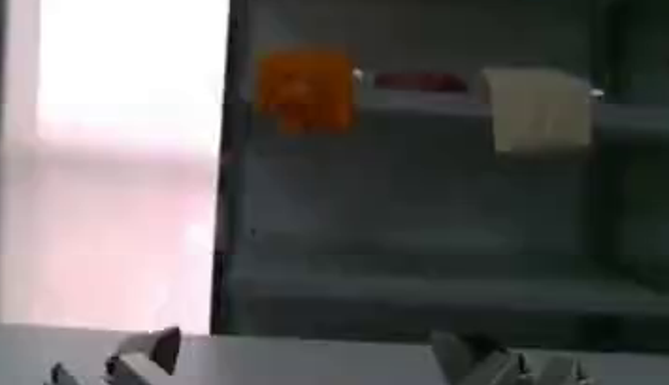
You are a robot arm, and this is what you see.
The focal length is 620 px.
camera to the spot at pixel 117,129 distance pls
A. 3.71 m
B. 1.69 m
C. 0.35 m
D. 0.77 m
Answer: B. 1.69 m
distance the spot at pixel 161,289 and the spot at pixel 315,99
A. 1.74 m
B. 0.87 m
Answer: B. 0.87 m
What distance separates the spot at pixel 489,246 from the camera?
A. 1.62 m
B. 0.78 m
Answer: A. 1.62 m
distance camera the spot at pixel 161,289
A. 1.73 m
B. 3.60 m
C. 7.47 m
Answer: A. 1.73 m
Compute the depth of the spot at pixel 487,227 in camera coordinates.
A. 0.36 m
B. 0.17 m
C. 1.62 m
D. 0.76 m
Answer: C. 1.62 m
